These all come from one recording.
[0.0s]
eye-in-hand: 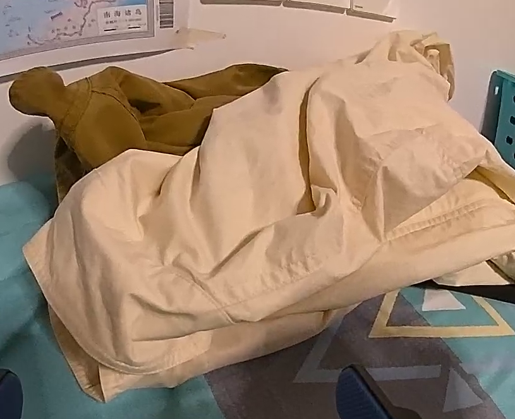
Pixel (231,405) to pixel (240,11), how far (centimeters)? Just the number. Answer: 31.5
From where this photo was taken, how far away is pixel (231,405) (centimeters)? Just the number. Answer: 18.5
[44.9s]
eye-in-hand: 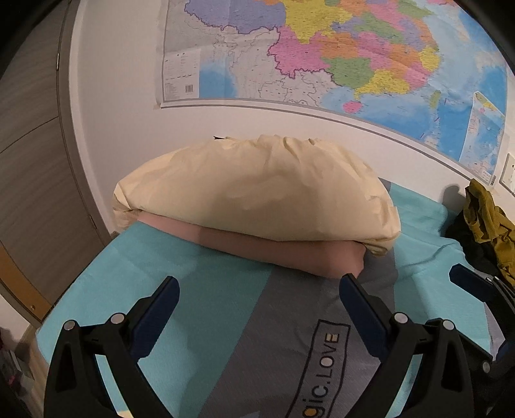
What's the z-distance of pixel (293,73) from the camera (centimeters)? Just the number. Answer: 32.9
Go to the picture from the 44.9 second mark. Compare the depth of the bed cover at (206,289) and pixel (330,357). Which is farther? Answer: bed cover at (206,289)
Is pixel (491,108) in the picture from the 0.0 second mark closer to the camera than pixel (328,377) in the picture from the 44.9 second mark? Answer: No.
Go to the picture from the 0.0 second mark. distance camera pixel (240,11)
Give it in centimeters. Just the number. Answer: 32.4
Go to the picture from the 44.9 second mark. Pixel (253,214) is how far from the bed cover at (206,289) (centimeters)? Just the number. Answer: 9.9
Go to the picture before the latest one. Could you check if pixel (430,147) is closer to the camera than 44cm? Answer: Yes.
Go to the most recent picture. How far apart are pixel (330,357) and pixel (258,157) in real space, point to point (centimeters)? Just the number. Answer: 27.1
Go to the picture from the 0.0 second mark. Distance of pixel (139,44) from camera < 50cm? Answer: Yes.
